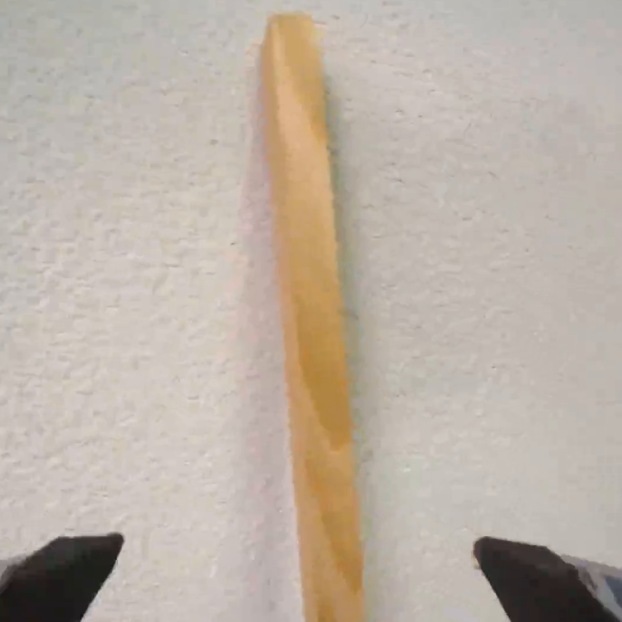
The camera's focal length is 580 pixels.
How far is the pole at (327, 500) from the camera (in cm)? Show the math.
Real size ≈ 2.5 cm
Edge pixels: (294, 503), (360, 498)
Size in the image = √((360 - 294)² + (503 - 498)²) = 66 px
Distance from the camera = focal length × real size / size in the image = 580 × 2.5 / 66 = 22.0 cm
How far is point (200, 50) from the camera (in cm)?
22.1
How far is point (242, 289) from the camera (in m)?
0.242
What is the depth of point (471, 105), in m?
0.274
